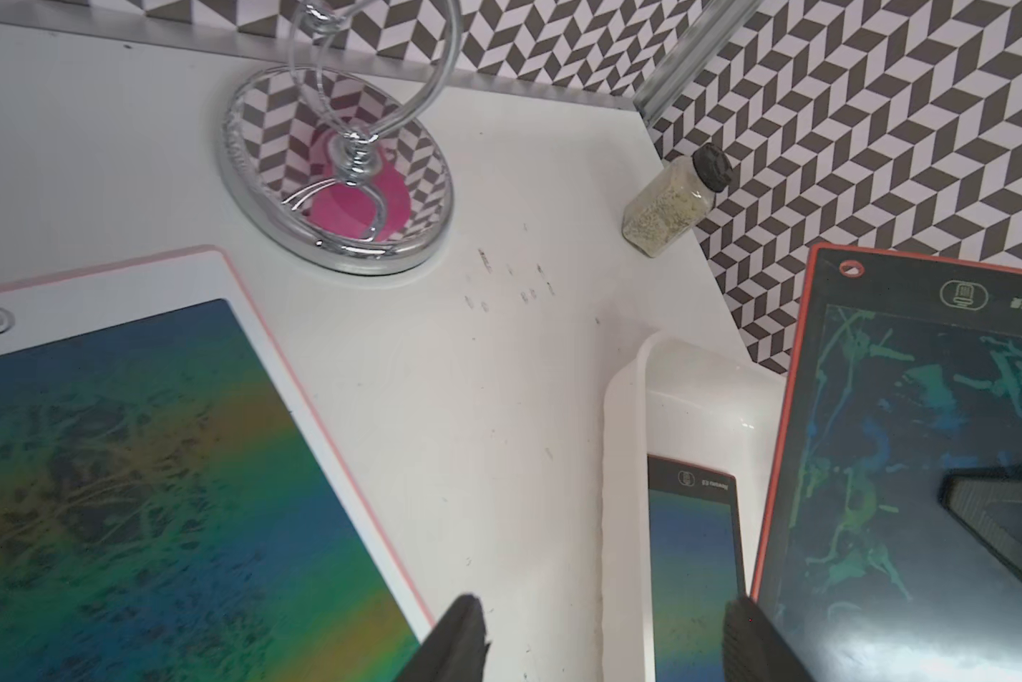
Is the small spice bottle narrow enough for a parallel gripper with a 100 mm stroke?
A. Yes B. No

A.

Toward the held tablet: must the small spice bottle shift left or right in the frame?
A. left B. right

B.

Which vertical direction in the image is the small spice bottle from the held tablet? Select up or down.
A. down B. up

B.

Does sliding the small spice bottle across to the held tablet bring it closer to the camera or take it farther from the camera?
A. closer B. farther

A.

